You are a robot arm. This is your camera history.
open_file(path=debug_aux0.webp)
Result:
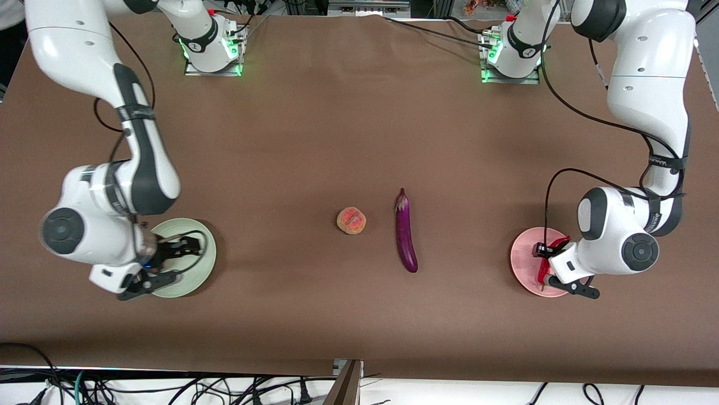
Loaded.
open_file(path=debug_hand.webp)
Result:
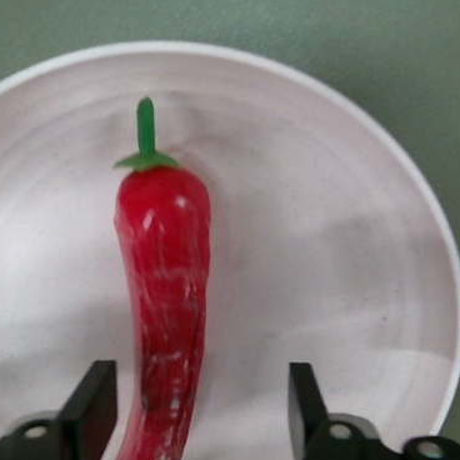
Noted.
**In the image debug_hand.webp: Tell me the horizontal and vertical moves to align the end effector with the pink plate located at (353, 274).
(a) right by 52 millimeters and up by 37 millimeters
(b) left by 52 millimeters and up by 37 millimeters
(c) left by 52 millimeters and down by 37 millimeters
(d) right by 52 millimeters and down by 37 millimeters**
a

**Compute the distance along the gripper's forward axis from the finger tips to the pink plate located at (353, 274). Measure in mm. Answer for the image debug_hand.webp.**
8 millimeters

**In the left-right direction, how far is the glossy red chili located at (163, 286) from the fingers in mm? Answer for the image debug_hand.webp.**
left by 11 millimeters

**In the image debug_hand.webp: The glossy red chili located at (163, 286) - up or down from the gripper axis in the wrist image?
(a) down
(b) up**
b

